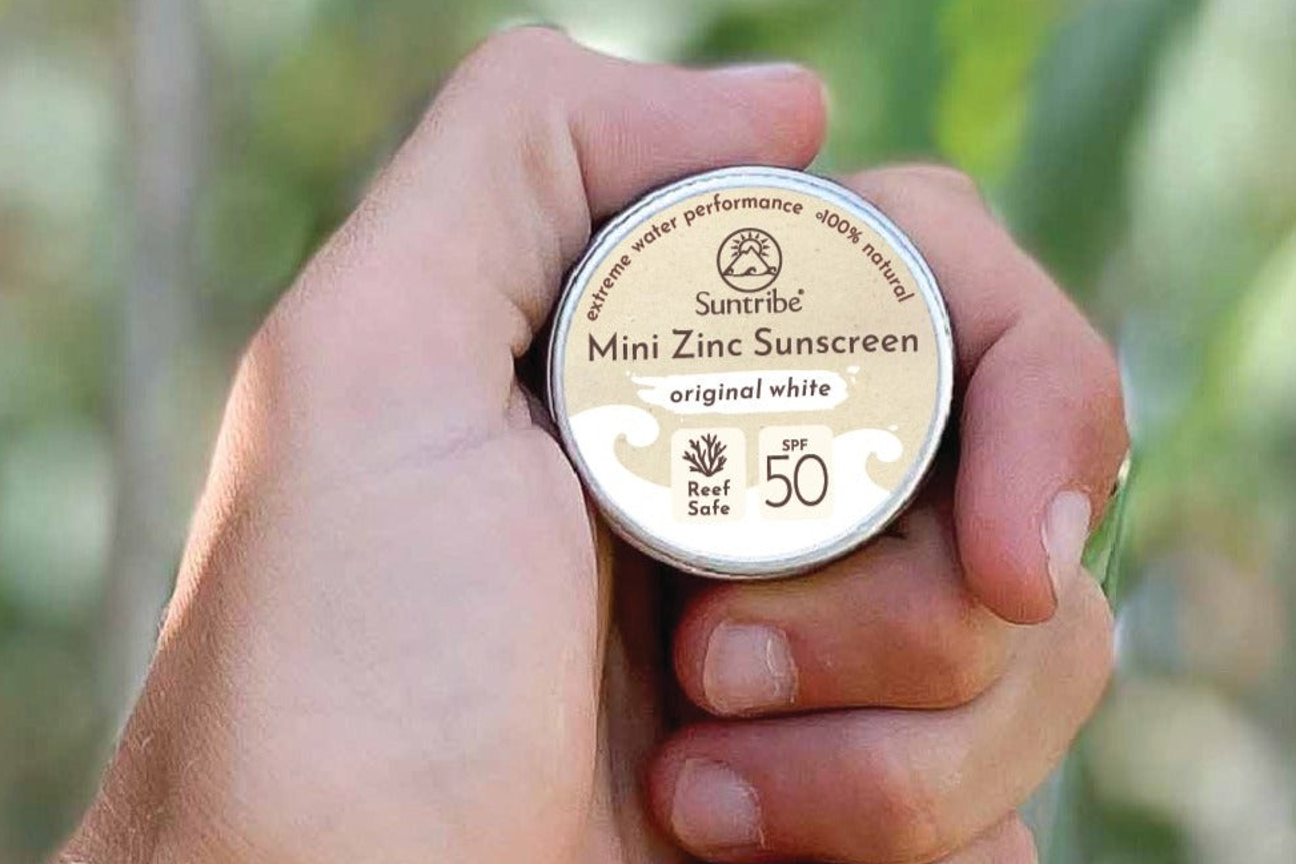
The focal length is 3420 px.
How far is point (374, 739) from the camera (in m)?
0.359
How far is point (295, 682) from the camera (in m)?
0.358
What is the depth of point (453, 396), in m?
0.365
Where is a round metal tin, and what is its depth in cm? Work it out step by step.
Location: (751, 373)
Edge pixels: (706, 574), (794, 173)
Span in the image = √((794 - 706)² + (574 - 173)²) = 411 px
True span ≈ 4.4 cm
Depth = focal length × true span / span in the image = 3420 × 4.4 / 411 = 36.6 cm
